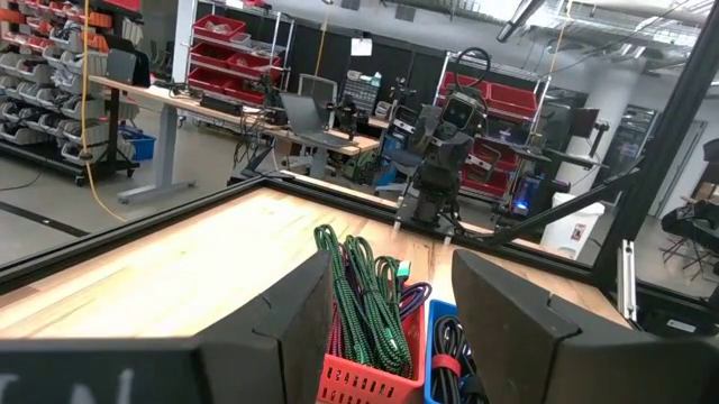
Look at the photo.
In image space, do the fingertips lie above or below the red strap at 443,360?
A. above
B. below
A.
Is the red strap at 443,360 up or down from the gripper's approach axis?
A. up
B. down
B.
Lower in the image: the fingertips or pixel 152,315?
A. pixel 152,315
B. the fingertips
A.
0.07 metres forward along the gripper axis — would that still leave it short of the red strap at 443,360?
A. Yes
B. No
A.
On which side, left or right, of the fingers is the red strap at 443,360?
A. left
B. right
B.
